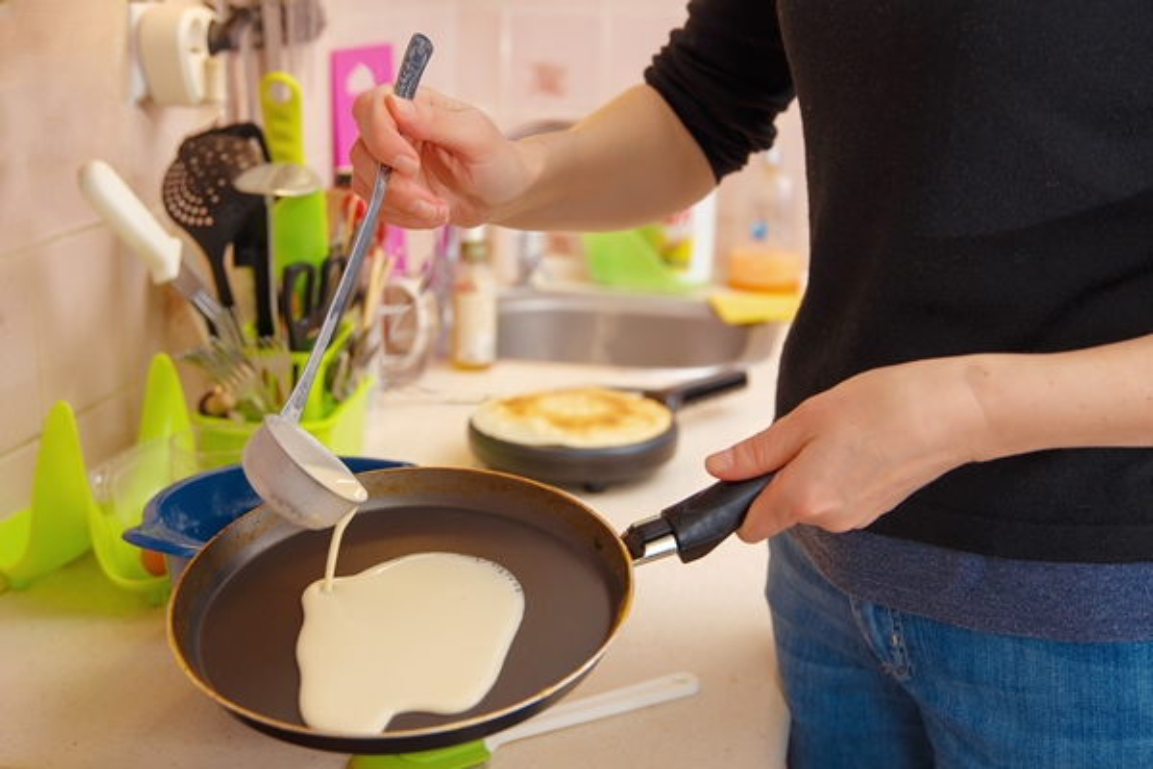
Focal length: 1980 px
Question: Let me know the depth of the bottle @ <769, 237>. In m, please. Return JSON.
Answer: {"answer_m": 2.12}

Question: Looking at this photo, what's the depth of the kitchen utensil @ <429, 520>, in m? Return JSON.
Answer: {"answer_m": 1.24}

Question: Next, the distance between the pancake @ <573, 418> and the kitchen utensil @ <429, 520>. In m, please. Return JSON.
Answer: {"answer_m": 0.34}

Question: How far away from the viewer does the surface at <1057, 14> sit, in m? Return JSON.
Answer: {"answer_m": 1.06}

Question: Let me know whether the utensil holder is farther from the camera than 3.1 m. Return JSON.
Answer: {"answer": false}

